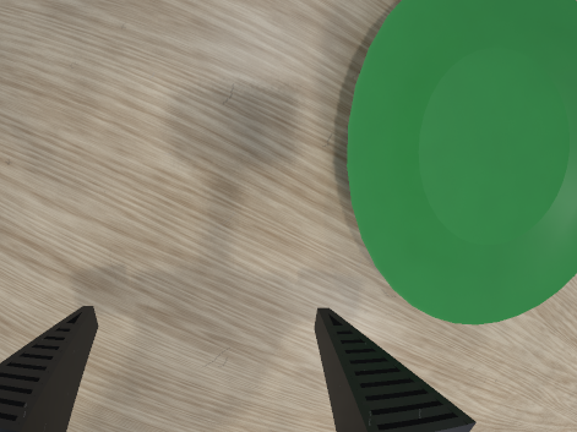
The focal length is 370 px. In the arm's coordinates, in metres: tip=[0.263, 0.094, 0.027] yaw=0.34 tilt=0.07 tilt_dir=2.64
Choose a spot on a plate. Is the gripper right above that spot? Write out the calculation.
Plate: pixel (485, 143)
Where the gripper would land: (214, 261)
Error right in the picture ≈ 0.135 m
Error up in the picture ≈ 0.072 m
Picture right, in the arm's axes = (cos(yaw), sin(yaw)) = (cos(0.34), sin(0.34)) = (0.943, 0.333)
Picture up, in the arm's axes = (-sin(yaw), cos(yaw)) = (-0.333, 0.943)
Move = error right × picture right + error up × picture up = 0.135 × (0.943, 0.333) + 0.072 × (-0.333, 0.943) = (0.103, 0.113) m
New position = tip + move = (0.263, 0.094) + (0.103, 0.113) = (0.366, 0.207) m
Length of the move = √(0.103² + 0.113²) = 0.153 m
Lined up (within 0.02 m)? 0.153 ≥ 0.02, so no
